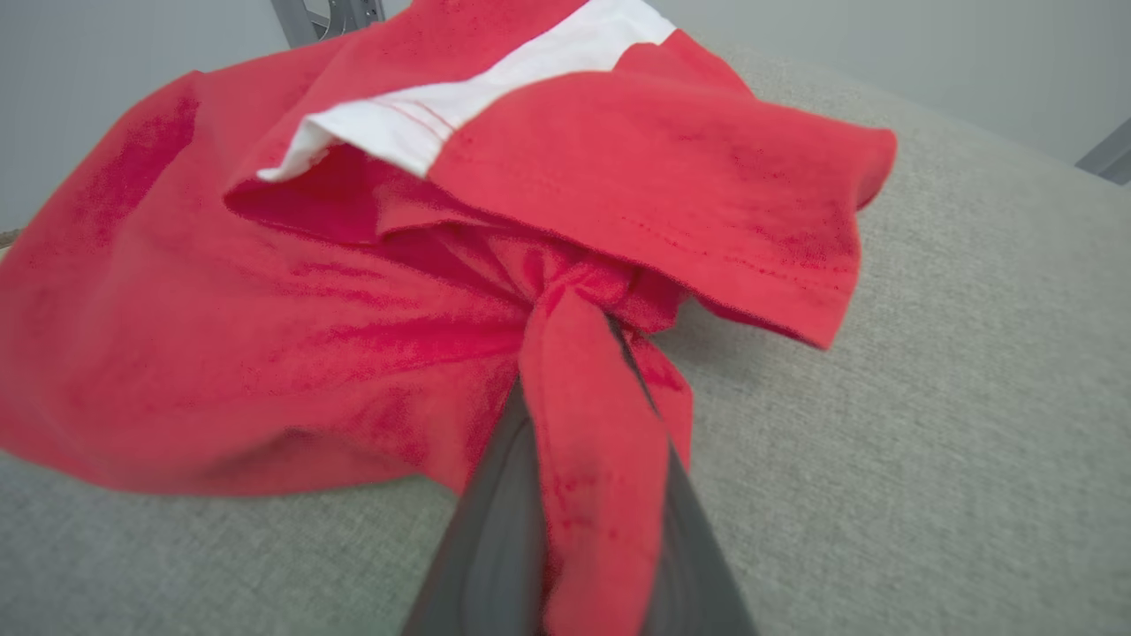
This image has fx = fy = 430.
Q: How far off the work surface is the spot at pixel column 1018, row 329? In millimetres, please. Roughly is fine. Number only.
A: 0
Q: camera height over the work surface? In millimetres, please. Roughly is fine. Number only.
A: 112
